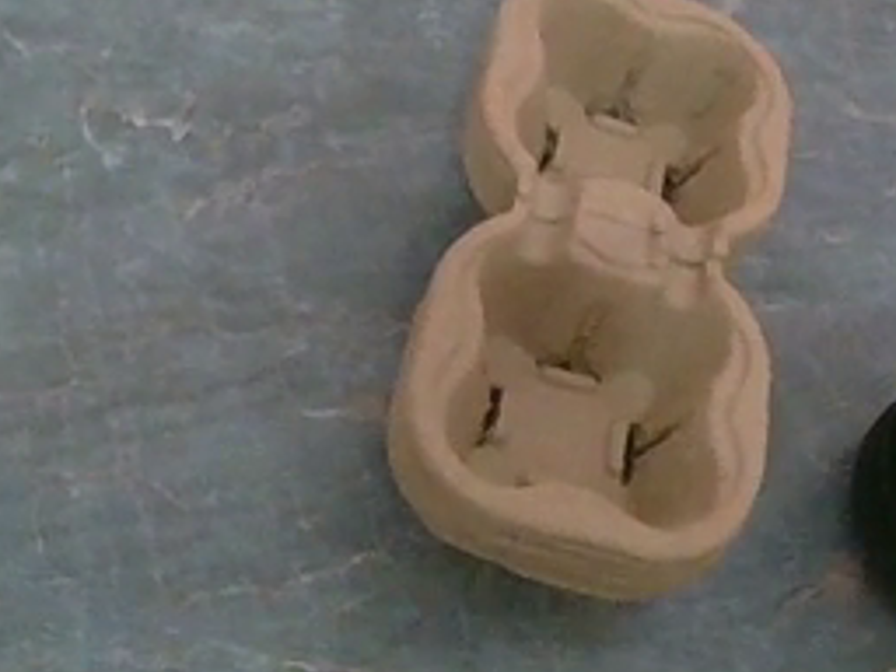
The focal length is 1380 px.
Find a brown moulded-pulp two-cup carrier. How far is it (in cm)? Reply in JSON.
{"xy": [589, 369], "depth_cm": 44.3}
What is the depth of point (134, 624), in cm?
38.1
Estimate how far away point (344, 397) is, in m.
0.44
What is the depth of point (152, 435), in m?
0.41
